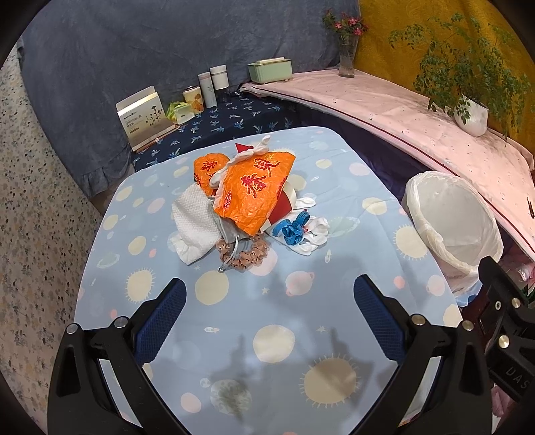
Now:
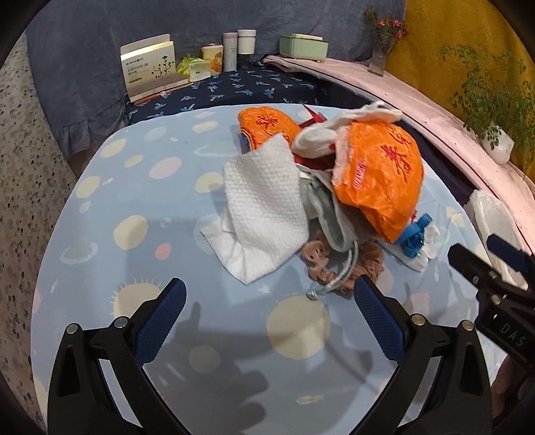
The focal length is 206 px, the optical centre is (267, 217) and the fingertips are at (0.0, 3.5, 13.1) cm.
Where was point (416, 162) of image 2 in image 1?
[275, 179]
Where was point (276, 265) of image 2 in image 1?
[201, 254]
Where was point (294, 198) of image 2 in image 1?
[205, 217]
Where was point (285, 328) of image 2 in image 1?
[203, 287]
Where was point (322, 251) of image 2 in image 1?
[224, 244]
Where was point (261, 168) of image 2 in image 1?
[183, 205]
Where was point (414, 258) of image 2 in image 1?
[296, 245]
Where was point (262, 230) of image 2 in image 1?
[192, 236]
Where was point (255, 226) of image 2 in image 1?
[189, 234]
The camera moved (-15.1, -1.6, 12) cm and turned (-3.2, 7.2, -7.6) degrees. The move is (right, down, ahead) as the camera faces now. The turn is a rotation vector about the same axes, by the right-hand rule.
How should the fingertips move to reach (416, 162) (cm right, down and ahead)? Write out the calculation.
Match in image 1: (275, 179)
Lens distortion: too large to triangulate
Estimated depth ≈ 14.7 cm
Right of the camera ≈ 13.6 cm
Down from the camera ≈ -4.9 cm
From the fingertips = (right, down, depth) - fingertips = (13.6, -4.9, 14.7) - (0.0, 3.5, 13.1) = (13.6, -8.4, 1.6) cm
Would the fingertips close on that exact spot? no
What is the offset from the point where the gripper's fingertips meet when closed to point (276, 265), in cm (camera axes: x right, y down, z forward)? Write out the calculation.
Match in image 1: (201, 254)
Lens distortion: small
Without the rotation = (201, 254) rotated by (3.2, -7.2, 7.6) degrees = (168, 233)
Parallax in x = 168 - 276 = -108 px
Pixels from centre = 168 - 267 = -99 px
Depth = (focal length * move right - pixels from centre * move ahead) / parallax = (206 * (-15.1) - (-99) * 12) / (-108) = (-3110.6 - (-1188)) / (-108) = -1922.6 / (-108) = 17.8 cm
Right of the camera ≈ 0.7 cm
Down from the camera ≈ 4.3 cm
From the fingertips = (right, down, depth) - fingertips = (0.7, 4.3, 17.8) - (0.0, 3.5, 13.1) = (0.7, 0.8, 4.7) cm
Would the fingertips close on that exact spot? no
